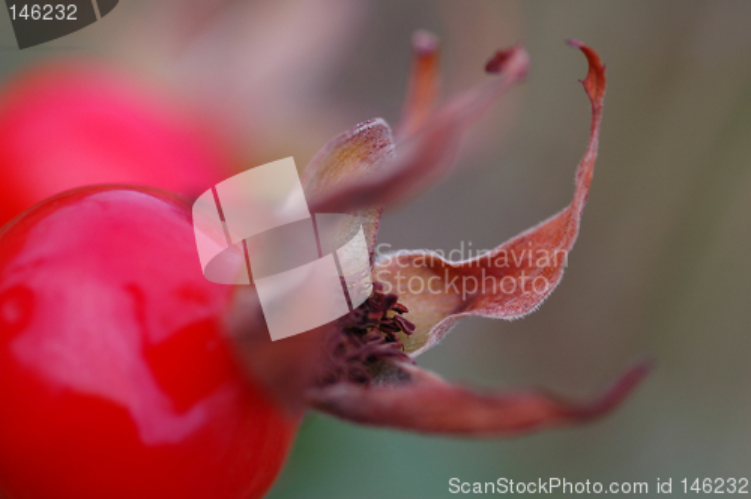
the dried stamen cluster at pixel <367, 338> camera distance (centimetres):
5.6
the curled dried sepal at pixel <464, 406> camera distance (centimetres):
4.6
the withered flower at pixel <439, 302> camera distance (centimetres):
5.9
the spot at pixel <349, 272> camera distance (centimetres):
5.7
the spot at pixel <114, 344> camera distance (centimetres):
4.8
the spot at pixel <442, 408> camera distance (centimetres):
4.6
